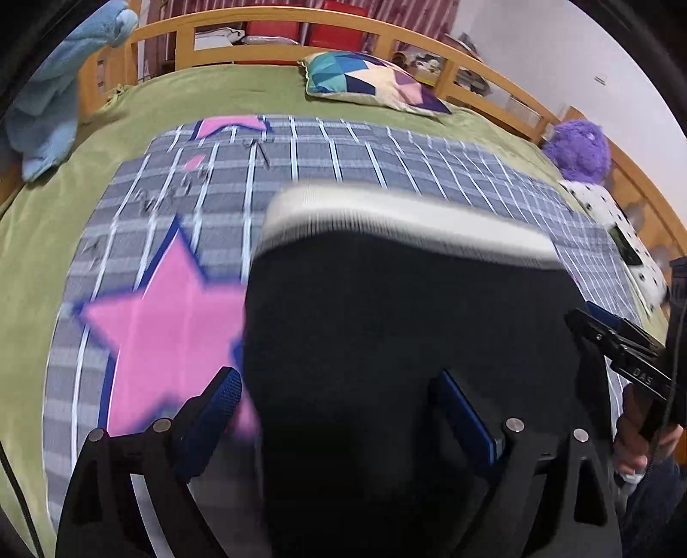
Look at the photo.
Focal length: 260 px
> Give the pixel coordinates of the white ribbed waistband.
(x=404, y=219)
> Estimate the distance between the camera and pixel (x=395, y=238). Measure in cm. A rough figure will do.
approx. 15 cm
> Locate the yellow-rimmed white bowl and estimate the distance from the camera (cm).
not visible
